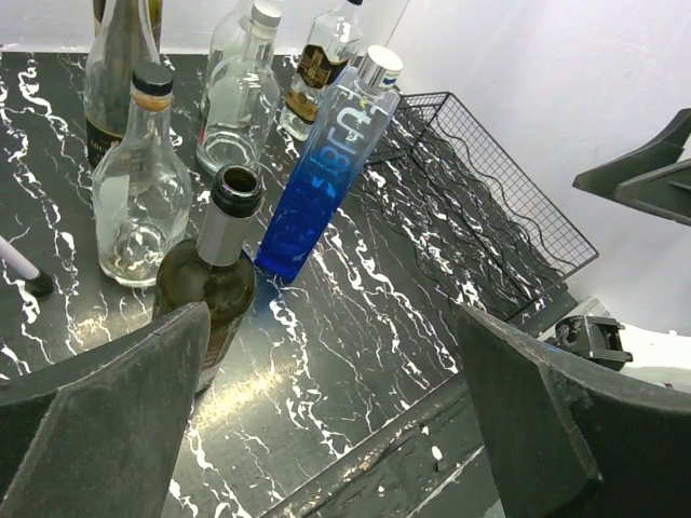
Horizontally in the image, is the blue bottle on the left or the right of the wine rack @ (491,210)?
Left
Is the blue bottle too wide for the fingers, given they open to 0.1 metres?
No
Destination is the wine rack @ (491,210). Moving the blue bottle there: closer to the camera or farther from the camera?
Farther
